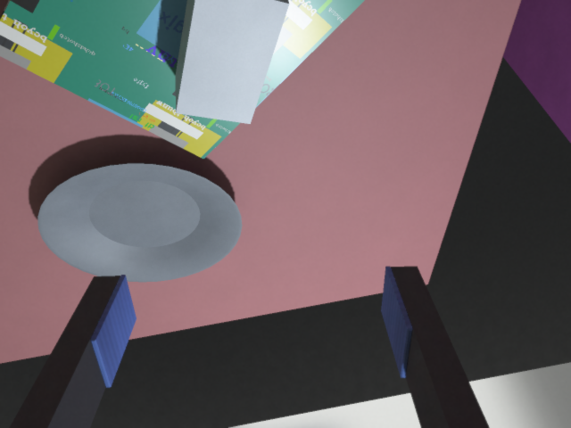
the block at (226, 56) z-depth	24 cm
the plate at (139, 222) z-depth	41 cm
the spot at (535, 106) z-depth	164 cm
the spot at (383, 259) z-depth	54 cm
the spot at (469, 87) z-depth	35 cm
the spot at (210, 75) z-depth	24 cm
